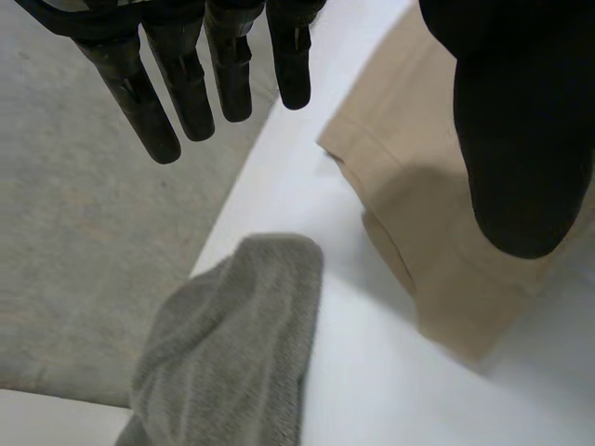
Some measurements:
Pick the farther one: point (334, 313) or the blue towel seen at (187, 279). No blue towel in this image
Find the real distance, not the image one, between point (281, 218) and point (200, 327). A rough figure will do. 14 cm
